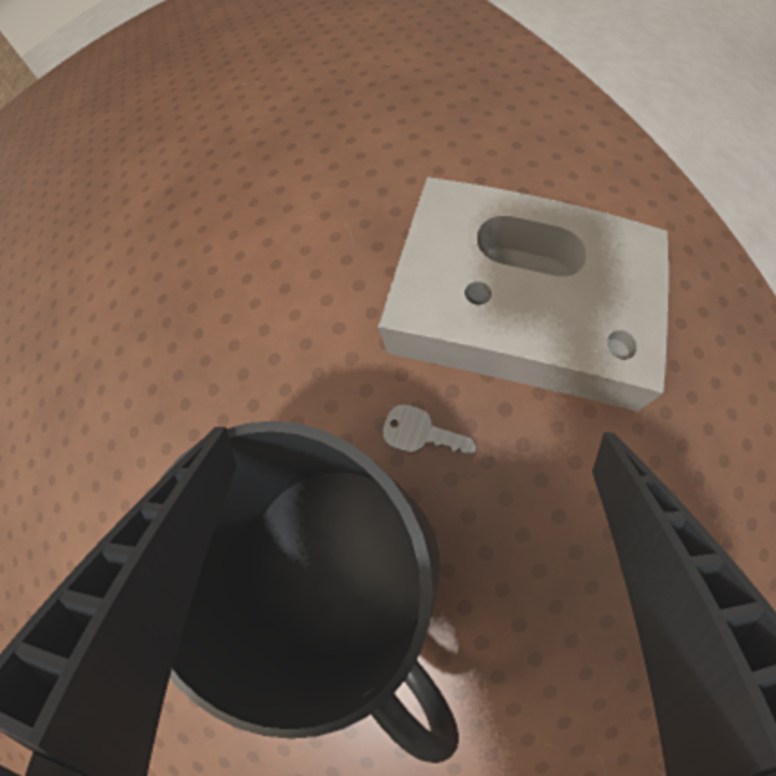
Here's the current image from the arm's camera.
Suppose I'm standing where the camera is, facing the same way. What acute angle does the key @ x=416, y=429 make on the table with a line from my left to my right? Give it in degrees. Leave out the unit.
20
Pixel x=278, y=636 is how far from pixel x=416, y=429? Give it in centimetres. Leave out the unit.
11.3
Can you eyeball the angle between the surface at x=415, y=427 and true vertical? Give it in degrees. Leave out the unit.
90
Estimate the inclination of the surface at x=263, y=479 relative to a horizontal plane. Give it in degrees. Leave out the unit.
90
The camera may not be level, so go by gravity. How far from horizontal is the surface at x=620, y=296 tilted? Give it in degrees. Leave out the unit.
0
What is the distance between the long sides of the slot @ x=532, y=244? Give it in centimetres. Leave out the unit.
2.9
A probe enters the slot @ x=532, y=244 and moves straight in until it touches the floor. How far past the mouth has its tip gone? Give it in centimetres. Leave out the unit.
2.8
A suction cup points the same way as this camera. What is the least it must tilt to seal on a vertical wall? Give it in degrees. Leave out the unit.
71
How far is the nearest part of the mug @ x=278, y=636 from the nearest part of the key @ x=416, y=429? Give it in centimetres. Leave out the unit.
1.4
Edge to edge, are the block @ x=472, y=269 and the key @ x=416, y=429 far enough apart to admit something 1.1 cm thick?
yes
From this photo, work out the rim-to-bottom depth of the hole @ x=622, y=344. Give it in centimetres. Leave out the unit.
1.0
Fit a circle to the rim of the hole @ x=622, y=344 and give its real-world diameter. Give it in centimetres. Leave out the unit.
1.4
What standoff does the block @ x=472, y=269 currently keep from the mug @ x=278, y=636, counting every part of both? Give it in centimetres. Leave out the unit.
5.7
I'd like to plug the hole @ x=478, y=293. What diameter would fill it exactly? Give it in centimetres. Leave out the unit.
1.2
